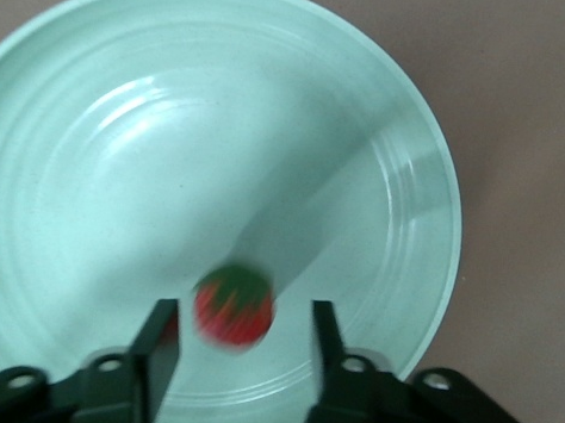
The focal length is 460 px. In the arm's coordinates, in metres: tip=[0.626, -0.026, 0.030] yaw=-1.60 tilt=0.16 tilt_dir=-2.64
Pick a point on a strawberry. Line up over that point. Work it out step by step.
Strawberry: at (234, 309)
Where the gripper would land: (243, 315)
Gap right in the image: about -0.003 m
Gap up in the image: about 0.002 m
Image right, in the arm's axes = (cos(yaw), sin(yaw)) = (cos(-1.60), sin(-1.60)) = (-0.029, -1.000)
Image up, in the arm's axes = (-sin(yaw), cos(yaw)) = (1.000, -0.029)
Move = gap right * image right + gap up * image up = -0.003 * (-0.029, -1.000) + 0.002 * (1.000, -0.029) = (0.002, 0.003) m
Goal = tip + move = (0.626, -0.026) + (0.002, 0.003) = (0.628, -0.023) m
Distance to move = sqrt(0.002^2 + 0.003^2) = 0.004 m
Lined up before moving (within 0.02 m)? 0.004 < 0.02, so yes
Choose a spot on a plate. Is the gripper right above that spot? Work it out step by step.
Plate: at (169, 124)
Where the gripper would land: (243, 315)
Gap right in the image: about -0.025 m
Gap up in the image: about 0.068 m
Image right, in the arm's axes = (cos(yaw), sin(yaw)) = (cos(-1.60), sin(-1.60)) = (-0.029, -1.000)
Image up, in the arm's axes = (-sin(yaw), cos(yaw)) = (1.000, -0.029)
Move = gap right * image right + gap up * image up = -0.025 * (-0.029, -1.000) + 0.068 * (1.000, -0.029) = (0.069, 0.023) m
Goal = tip + move = (0.626, -0.026) + (0.069, 0.023) = (0.695, -0.003) m
Distance to move = sqrt(0.069^2 + 0.023^2) = 0.073 m
Lined up (within 0.02 m)? 0.073 >= 0.02, so no
